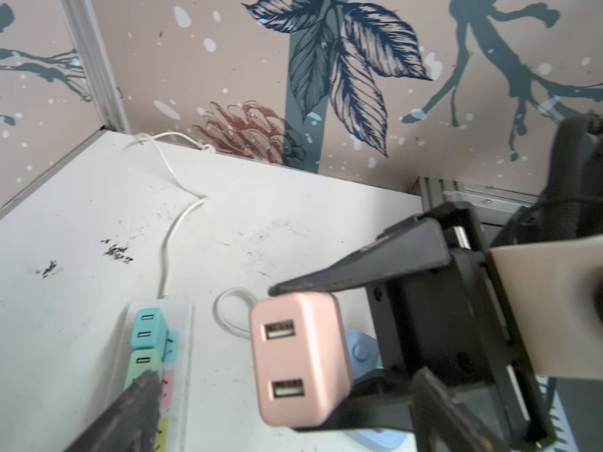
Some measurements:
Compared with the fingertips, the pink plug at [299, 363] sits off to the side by 0.7 centimetres right.
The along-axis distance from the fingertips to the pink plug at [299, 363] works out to 1.0 centimetres.
